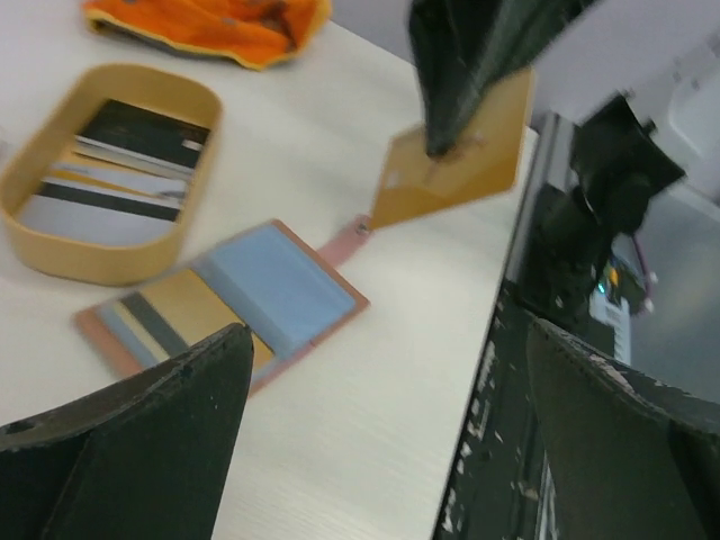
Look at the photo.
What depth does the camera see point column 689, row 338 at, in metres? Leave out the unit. 0.451
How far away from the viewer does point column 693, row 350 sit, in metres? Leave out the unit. 0.441
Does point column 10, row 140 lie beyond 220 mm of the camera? yes
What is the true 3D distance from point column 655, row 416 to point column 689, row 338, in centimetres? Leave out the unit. 47.0
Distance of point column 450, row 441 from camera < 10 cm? no
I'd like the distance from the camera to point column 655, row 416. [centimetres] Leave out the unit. 7.3
